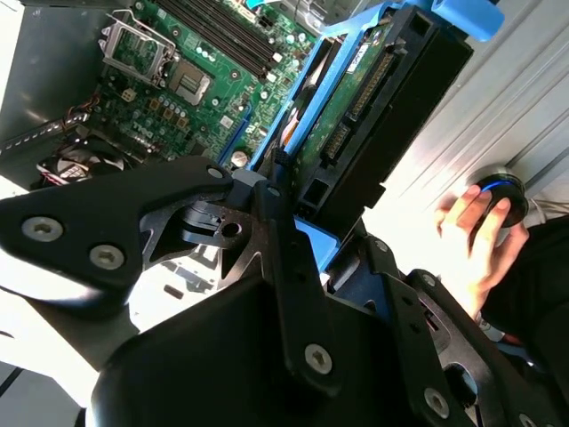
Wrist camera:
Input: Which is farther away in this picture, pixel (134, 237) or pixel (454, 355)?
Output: pixel (454, 355)
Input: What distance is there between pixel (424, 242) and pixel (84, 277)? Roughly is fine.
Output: about 49cm
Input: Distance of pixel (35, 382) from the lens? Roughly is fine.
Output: about 118cm
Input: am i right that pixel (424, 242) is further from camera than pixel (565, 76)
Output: yes
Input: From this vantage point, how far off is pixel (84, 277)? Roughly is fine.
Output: about 6cm
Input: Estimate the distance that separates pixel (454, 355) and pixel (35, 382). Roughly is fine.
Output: about 150cm
